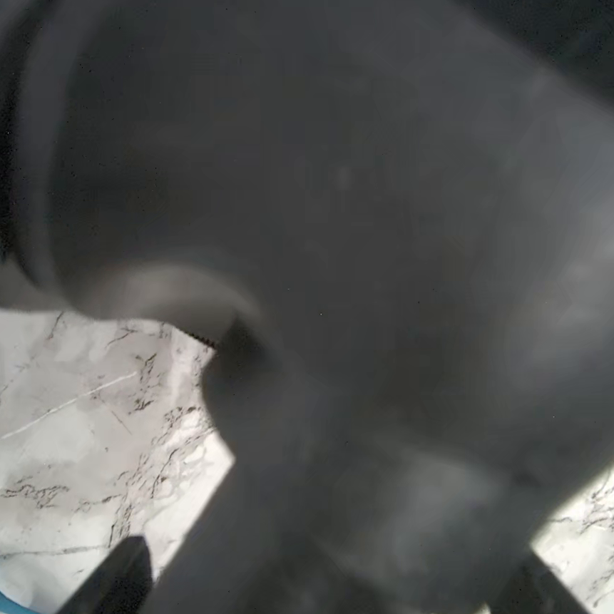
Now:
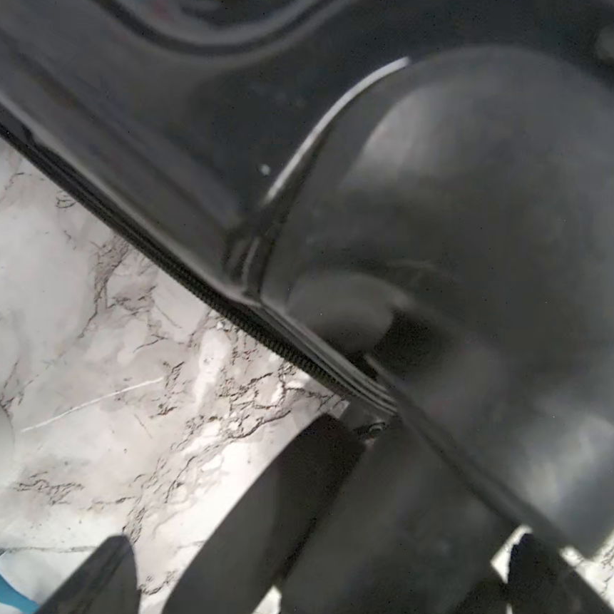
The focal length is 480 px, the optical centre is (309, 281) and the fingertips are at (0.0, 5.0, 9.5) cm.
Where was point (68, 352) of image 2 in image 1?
[40, 354]
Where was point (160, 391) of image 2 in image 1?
[135, 386]
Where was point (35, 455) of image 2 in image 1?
[18, 461]
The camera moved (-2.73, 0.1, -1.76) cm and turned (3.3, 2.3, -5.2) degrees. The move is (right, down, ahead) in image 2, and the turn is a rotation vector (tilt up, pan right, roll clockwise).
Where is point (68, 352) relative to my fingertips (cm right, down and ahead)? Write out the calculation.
In image 1: (40, 354)
Lens distortion: small
Without the rotation = (40, 354) rotated by (-3.3, -2.3, 5.2) degrees = (4, 358)
Disparity in x = 4 - 68 = -64 px
Pixels from centre = 4 - 309 = -305 px
Depth = (focal length × move right - pixels from centre × move ahead) / disparity = (480 × (-2.73) - (-305) × (-1.76)) / (-64) = (-1310.4 - 536.8) / (-64) = -1847.2 / (-64) = 28.9 cm
Right of the camera ≈ -14.5 cm
Down from the camera ≈ 4.0 cm
From the fingertips = (right, down, depth) - fingertips = (-14.5, 4.0, 28.9) - (0.0, 5.0, 9.5) = (-14.5, -1.0, 19.4) cm
Between the fingers? no
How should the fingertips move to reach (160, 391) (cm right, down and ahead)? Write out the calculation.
In image 1: (135, 386)
Lens distortion: small
Without the rotation = (135, 386) rotated by (-3.3, -2.3, 5.2) degrees = (100, 400)
Disparity in x = 100 - 160 = -60 px
Pixels from centre = 100 - 309 = -209 px
Depth = (focal length × move right - pixels from centre × move ahead) / disparity = (480 × (-2.73) - (-209) × (-1.76)) / (-60) = (-1310.4 - 367.84) / (-60) = -1678.24 / (-60) = 28.0 cm
Right of the camera ≈ -8.7 cm
Down from the camera ≈ 6.1 cm
From the fingertips = (right, down, depth) - fingertips = (-8.7, 6.1, 28.0) - (0.0, 5.0, 9.5) = (-8.7, 1.1, 18.5) cm
Between the fingers? no
